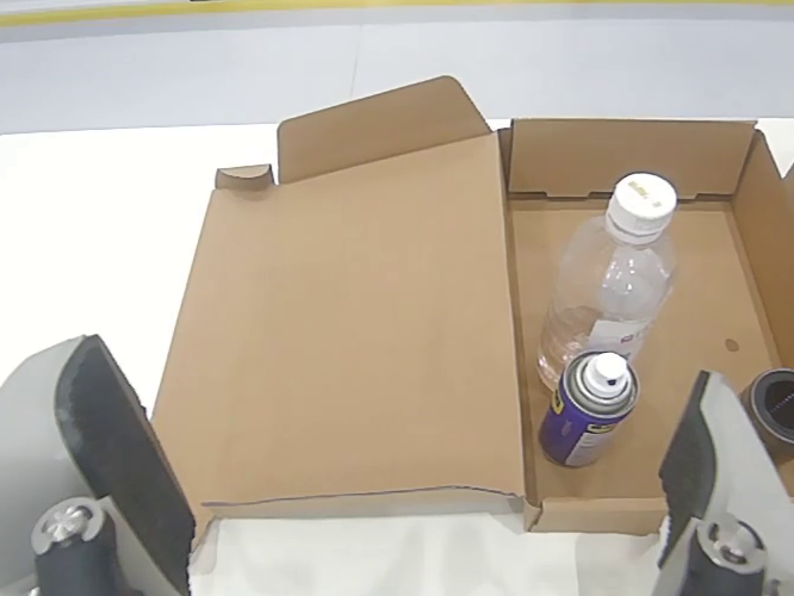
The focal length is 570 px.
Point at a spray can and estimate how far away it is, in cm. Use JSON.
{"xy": [594, 396], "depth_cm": 31.2}
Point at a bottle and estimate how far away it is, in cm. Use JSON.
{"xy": [615, 278], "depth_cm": 30.3}
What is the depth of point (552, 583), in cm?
36.3
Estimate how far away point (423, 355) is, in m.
0.390
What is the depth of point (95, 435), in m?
0.099
